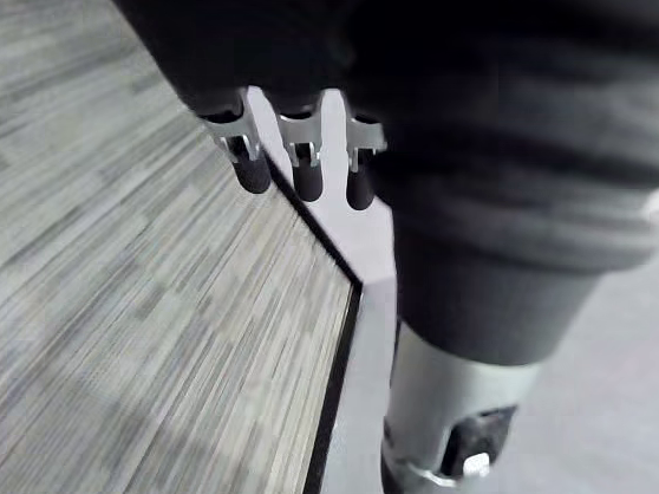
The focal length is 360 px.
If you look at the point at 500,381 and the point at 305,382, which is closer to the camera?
the point at 500,381

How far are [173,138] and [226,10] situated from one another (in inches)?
34.66

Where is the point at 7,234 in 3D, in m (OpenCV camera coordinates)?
(-0.450, -0.017, 0.538)

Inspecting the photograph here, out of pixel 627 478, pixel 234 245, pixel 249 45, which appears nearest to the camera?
pixel 249 45

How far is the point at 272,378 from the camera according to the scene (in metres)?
0.872

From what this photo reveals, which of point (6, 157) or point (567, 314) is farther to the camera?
point (6, 157)

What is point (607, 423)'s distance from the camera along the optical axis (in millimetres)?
594

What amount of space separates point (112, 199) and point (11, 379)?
324mm

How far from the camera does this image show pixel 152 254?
0.713 metres

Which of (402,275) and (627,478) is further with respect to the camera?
(627,478)

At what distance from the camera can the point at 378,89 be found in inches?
2.27

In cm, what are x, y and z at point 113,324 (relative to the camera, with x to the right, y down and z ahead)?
(-35.2, 12.7, 61.3)

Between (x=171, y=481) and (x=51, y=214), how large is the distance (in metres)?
0.471

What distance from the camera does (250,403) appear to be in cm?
79.1

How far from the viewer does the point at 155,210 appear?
2.462 ft

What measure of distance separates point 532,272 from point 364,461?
2.749 feet

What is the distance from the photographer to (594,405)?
0.622 metres

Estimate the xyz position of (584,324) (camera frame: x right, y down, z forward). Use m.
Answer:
(0.550, 0.167, 0.732)

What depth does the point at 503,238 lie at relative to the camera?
0.061 metres

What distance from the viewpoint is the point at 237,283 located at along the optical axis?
876mm

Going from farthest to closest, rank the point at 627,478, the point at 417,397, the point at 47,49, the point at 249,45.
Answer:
the point at 47,49 → the point at 627,478 → the point at 417,397 → the point at 249,45

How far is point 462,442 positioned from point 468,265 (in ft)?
0.174
